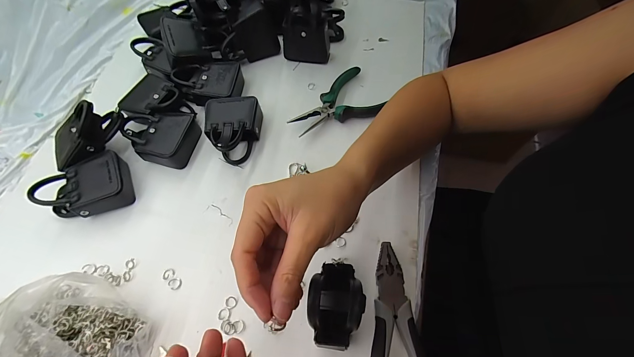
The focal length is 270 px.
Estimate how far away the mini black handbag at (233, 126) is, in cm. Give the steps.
Edge pixels: (236, 97), (236, 166)
Physical size across the view ≈ 9.8 cm
Size in the image = 166 - 97 = 69 px
Depth = focal length · physical size / size in the image = 270 · 9.8 / 69 = 38.3 cm
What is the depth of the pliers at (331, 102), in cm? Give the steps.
Edge pixels: (293, 122), (356, 66)
Physical size across the view ≈ 12.9 cm
Size in the image = √((356 - 293)² + (122 - 66)²) = 84 px
Depth = focal length · physical size / size in the image = 270 · 12.9 / 84 = 41.5 cm
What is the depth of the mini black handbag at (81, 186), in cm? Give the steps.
Edge pixels: (31, 202), (123, 160)
Physical size across the view ≈ 13.2 cm
Size in the image = √((123 - 31)² + (202 - 160)²) = 101 px
Depth = focal length · physical size / size in the image = 270 · 13.2 / 101 = 35.3 cm
